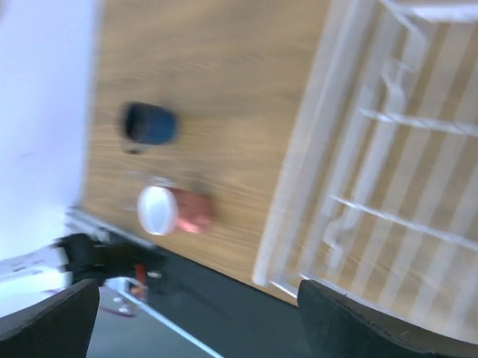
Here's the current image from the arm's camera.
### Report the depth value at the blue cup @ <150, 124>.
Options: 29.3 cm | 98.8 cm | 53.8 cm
53.8 cm

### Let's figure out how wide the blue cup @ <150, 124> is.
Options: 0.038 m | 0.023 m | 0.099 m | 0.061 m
0.061 m

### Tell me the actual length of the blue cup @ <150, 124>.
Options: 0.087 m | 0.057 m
0.087 m

